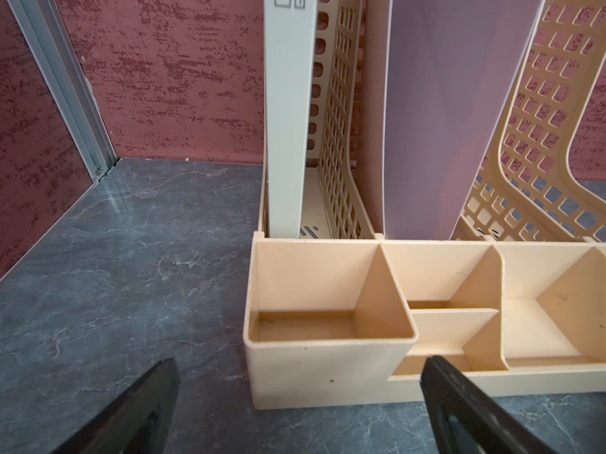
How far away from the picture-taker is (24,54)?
0.991ft

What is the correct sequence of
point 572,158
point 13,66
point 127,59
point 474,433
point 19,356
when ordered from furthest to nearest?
point 572,158
point 127,59
point 13,66
point 19,356
point 474,433

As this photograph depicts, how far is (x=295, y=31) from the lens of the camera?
0.333 ft

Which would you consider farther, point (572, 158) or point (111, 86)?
point (572, 158)

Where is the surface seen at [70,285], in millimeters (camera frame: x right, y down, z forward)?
(-214, 50, 232)

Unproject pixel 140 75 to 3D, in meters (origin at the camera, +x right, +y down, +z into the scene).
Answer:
(-0.235, -0.205, 0.364)

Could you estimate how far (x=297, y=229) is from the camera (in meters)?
0.165

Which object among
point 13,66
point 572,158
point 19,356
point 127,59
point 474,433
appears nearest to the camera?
point 474,433

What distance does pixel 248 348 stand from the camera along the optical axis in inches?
4.58

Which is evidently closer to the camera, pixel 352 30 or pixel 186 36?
pixel 352 30

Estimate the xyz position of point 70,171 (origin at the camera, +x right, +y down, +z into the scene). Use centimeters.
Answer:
(-35.1, -7.9, 38.1)

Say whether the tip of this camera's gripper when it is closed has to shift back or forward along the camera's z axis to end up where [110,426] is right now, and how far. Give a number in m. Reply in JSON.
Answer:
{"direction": "back", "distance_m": 0.032}

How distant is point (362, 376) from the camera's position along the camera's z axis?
0.478 feet

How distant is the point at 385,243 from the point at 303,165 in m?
0.072

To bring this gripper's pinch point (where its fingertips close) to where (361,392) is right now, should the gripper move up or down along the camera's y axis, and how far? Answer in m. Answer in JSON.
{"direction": "down", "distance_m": 0.048}

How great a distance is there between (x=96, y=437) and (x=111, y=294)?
0.208 m

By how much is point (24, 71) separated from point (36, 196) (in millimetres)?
142

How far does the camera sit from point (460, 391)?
7.5cm

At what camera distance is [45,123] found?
1.096 ft

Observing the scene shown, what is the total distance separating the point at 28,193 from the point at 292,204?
1.232 ft

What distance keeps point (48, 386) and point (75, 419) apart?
33mm

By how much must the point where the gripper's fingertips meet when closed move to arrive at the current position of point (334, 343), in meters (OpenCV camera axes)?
(0.015, 0.000, 0.022)

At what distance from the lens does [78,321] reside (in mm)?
209

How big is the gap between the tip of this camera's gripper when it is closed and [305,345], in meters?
0.021

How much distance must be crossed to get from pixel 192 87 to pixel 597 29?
0.468 m

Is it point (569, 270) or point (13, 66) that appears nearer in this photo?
point (569, 270)

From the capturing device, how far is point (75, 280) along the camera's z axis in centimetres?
23.6
